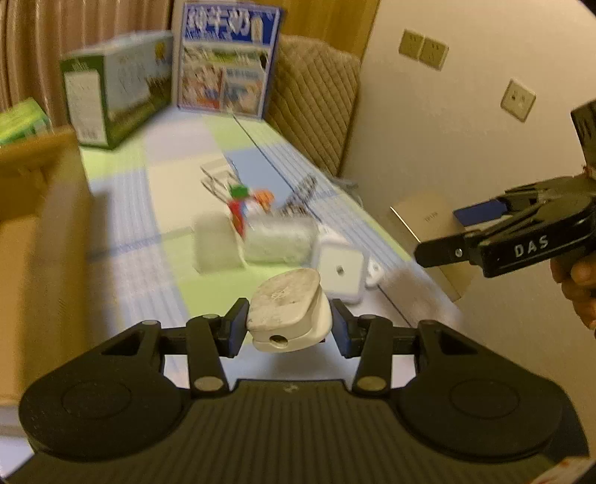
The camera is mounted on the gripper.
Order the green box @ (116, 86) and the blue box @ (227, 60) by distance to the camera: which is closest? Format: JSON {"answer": "green box"}
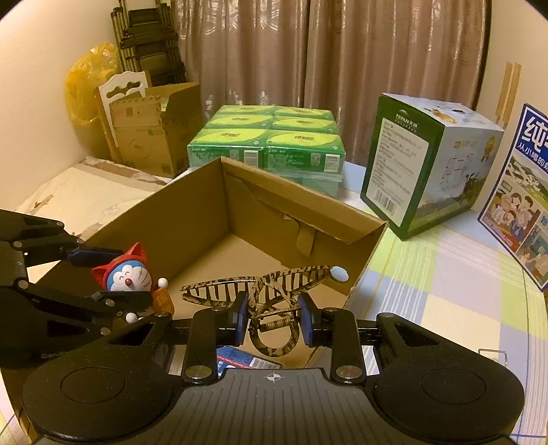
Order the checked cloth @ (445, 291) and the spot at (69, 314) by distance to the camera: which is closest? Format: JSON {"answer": "spot at (69, 314)"}
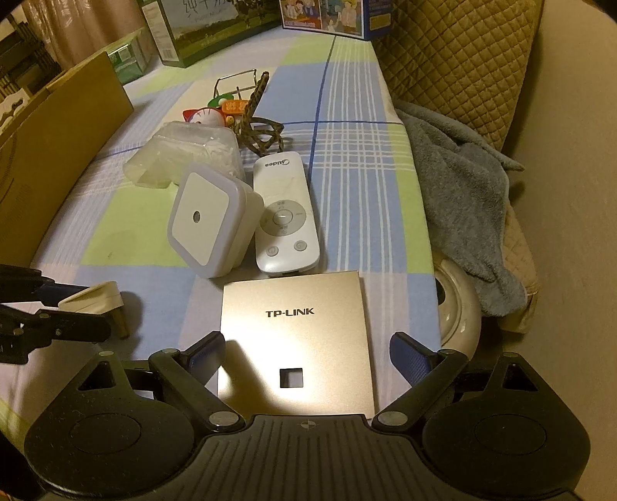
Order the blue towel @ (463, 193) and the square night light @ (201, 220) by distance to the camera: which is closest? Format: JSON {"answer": "square night light"}
